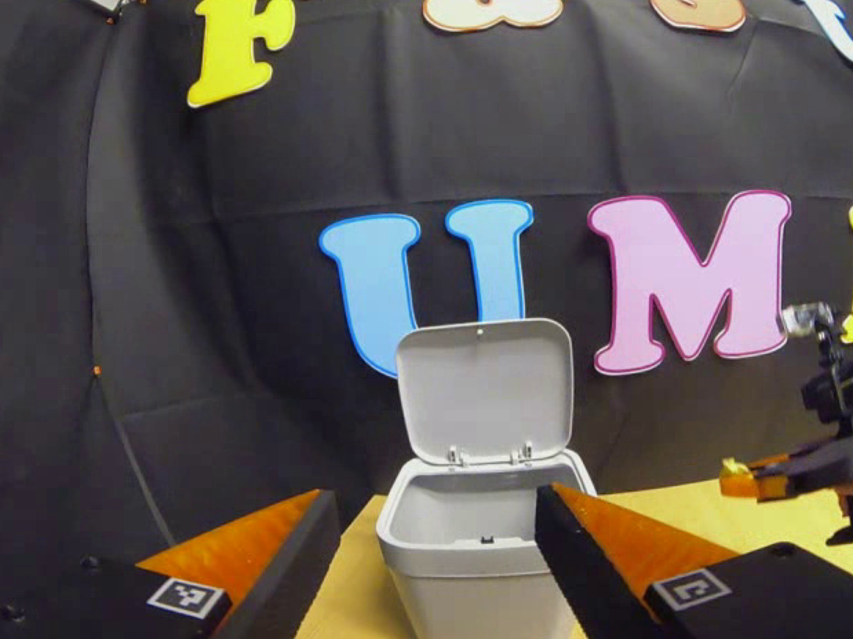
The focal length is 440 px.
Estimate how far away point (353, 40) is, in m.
0.646
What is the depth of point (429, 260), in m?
0.686
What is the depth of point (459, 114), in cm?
64.9
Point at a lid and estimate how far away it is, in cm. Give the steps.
Position in the image: (484, 372)
Edges: (401, 399), (572, 386)
Apparent size = sqrt((572 - 401)^2 + (399 - 386)^2) = 171 px
Actual size ≈ 19.8 cm
Depth = focal length * actual size / apparent size = 440 * 19.8 / 171 = 50.9 cm
